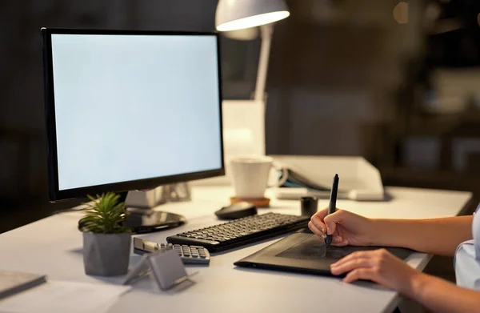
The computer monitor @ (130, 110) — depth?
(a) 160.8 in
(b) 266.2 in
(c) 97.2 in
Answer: c
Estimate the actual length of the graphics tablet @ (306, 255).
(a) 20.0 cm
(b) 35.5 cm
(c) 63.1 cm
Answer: b
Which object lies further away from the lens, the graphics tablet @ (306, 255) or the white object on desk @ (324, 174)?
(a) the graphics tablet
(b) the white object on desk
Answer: b
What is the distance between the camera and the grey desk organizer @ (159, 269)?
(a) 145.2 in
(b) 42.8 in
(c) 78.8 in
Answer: c
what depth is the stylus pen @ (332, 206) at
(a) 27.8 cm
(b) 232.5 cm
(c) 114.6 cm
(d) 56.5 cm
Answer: b
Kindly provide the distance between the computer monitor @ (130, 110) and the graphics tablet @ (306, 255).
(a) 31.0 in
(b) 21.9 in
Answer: b
